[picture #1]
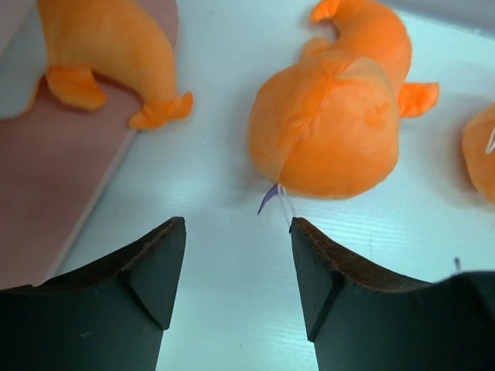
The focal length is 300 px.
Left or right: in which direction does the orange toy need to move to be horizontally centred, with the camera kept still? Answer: Left.
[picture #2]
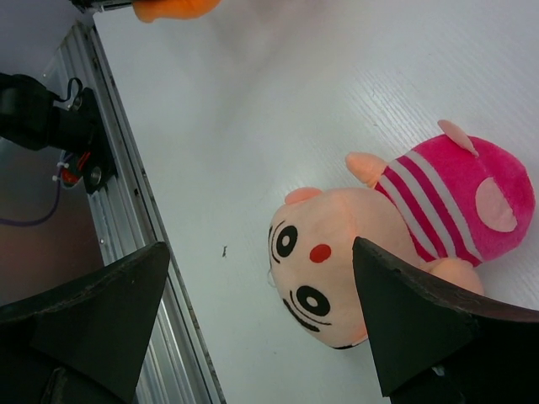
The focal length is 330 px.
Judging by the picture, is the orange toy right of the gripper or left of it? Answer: Left.
